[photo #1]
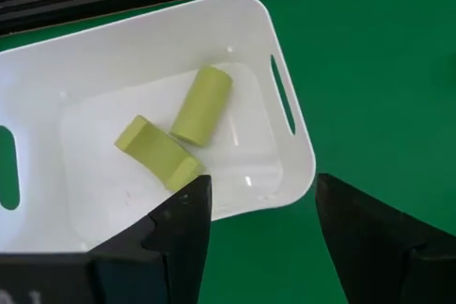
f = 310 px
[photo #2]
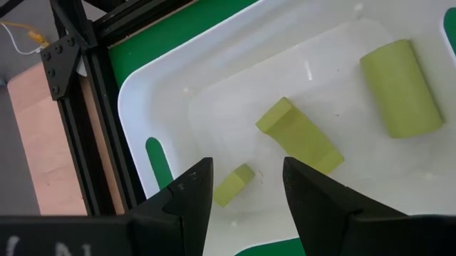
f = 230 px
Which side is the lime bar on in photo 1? Left.
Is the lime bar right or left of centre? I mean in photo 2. Right.
